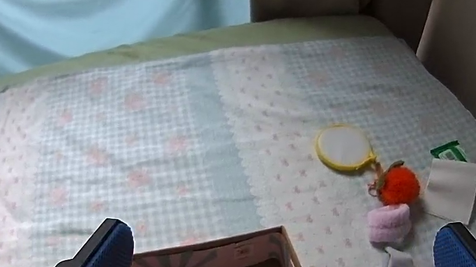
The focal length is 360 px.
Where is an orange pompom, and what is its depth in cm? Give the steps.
Pixel: (399, 186)
Endpoints: (381, 203), (412, 170)
Size in pixels = √((412 − 381)² + (203 − 170)²) = 45 px
Actual size ≈ 7.7 cm
Distance from the camera = focal length × actual size / size in pixels = 360 × 7.7 / 45 = 61.6 cm
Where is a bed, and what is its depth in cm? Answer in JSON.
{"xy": [110, 138], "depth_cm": 67.4}
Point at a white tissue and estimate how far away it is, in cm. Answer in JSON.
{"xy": [451, 195], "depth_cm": 60.5}
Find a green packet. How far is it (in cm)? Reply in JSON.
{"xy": [448, 151], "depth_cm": 66.5}
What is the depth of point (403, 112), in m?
0.771
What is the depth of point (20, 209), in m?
0.537
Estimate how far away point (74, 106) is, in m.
0.725
